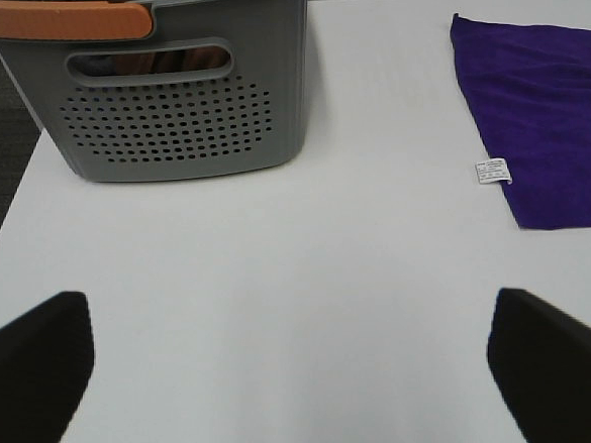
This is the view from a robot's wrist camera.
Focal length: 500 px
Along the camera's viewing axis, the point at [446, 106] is 540 mm out.
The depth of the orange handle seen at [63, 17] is 322 mm.
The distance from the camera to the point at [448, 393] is 357 mm.
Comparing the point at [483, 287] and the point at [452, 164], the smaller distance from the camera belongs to the point at [483, 287].
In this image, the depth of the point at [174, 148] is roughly 440 mm.
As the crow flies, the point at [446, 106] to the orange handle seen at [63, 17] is 384 mm.
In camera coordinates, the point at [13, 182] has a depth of 1464 mm.
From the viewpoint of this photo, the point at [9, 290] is 413 mm away.
